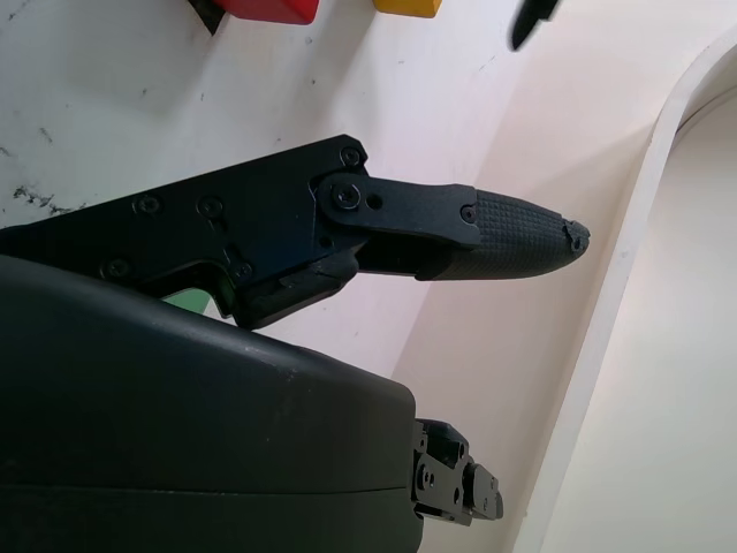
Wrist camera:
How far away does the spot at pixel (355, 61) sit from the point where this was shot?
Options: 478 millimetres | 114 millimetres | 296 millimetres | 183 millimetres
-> 296 millimetres
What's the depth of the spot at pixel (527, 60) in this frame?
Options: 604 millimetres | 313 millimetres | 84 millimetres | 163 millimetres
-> 604 millimetres
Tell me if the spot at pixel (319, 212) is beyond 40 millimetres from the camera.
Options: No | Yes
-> Yes
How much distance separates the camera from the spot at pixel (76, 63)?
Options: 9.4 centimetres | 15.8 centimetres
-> 15.8 centimetres
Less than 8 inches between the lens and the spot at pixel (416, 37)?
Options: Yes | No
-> No
